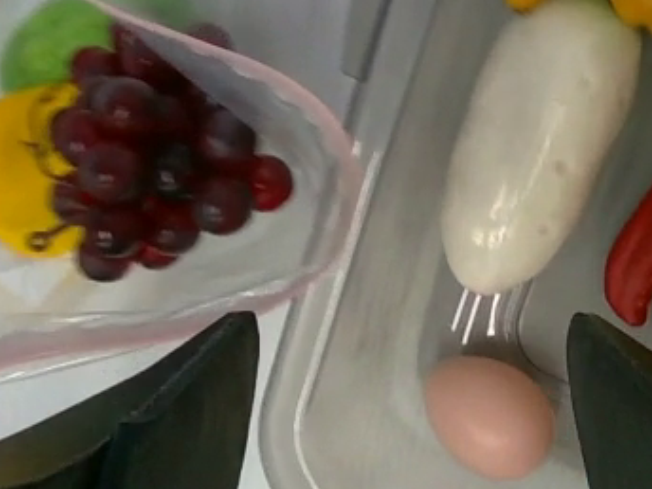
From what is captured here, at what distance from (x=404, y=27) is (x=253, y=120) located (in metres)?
0.060

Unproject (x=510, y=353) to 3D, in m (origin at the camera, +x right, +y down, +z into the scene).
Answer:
(0.083, 0.049, 0.328)

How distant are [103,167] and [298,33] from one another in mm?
152

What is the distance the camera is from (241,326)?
14.2cm

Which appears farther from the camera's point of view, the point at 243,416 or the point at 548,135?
the point at 548,135

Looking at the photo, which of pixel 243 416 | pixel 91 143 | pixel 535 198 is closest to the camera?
pixel 243 416

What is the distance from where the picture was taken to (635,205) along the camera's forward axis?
0.978ft

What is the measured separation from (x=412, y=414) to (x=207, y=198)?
0.158 m

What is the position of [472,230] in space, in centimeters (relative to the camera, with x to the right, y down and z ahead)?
(5.7, -0.6, 28.4)

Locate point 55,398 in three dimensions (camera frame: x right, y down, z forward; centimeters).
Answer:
(-15.6, 9.0, 45.5)

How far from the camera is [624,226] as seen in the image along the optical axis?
28.9 centimetres

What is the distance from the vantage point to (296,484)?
0.282 m

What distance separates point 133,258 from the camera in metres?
0.267

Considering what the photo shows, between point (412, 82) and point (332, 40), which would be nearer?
point (412, 82)

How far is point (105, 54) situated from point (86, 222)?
0.061m

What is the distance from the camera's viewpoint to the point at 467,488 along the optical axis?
0.304 meters

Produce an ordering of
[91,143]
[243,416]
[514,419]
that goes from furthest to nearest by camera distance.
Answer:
[514,419] → [91,143] → [243,416]

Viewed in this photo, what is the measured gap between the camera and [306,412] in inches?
11.16

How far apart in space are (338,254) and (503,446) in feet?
0.354

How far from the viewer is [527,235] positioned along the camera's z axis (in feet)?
0.904

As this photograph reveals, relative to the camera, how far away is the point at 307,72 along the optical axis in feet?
1.184

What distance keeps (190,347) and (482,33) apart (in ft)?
0.624

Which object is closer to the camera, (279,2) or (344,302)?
(344,302)
